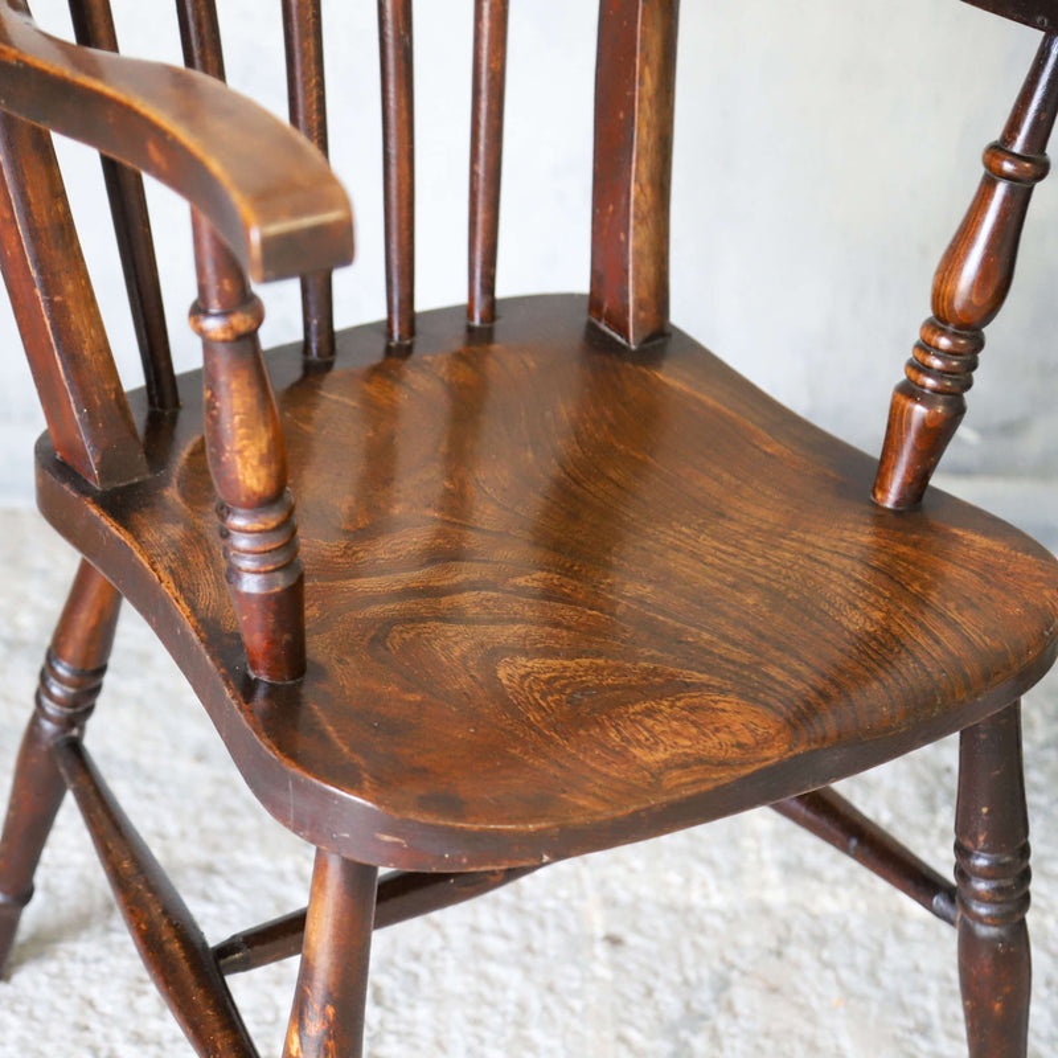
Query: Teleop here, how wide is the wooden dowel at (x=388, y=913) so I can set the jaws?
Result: 0.1 ft
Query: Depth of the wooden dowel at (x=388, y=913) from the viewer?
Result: 4.7 ft
